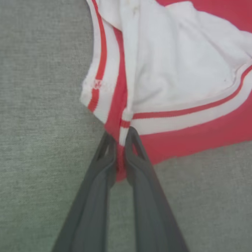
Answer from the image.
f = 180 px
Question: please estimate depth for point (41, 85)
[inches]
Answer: 4.9 in

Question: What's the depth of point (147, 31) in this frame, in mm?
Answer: 126 mm

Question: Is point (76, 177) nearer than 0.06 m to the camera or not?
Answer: no

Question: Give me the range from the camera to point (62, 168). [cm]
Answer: 11.5 cm

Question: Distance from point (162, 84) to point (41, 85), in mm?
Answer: 85 mm

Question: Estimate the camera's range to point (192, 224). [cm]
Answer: 12.2 cm

